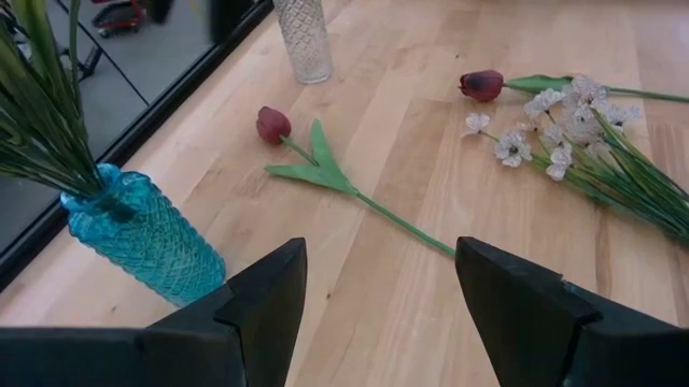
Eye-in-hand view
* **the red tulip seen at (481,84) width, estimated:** 3.1 cm.
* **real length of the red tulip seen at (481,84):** 4.5 cm.
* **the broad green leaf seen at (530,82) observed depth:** 36.9 cm.
